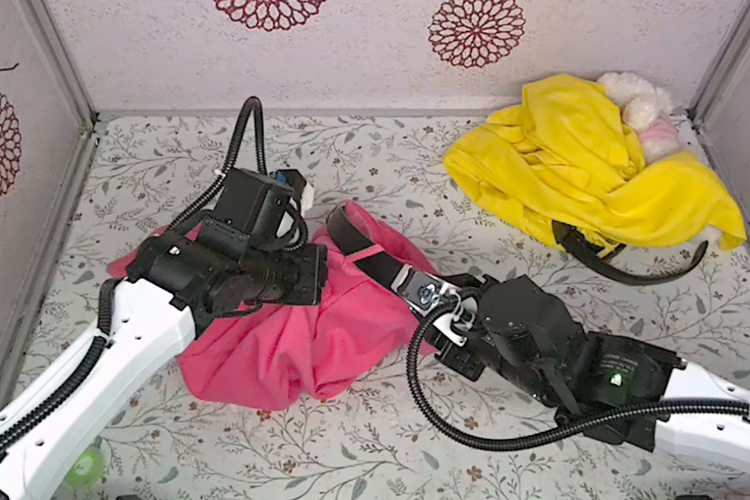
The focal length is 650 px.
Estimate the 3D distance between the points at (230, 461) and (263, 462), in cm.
4.3
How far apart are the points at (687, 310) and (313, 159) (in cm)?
65.2
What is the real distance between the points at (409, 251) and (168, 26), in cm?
57.2
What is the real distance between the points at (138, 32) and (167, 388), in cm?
60.5
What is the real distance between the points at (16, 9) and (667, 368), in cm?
104.9
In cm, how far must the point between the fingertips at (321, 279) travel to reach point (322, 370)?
12.6
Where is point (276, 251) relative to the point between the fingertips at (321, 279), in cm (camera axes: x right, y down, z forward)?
-3.8, -4.9, -12.5
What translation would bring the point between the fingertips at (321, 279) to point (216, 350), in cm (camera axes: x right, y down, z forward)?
-14.1, 10.2, 5.8
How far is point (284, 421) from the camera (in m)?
0.87
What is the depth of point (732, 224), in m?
0.96
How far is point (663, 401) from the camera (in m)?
0.51
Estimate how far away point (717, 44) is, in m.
1.16
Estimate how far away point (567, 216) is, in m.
0.99
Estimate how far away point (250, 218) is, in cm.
59.1
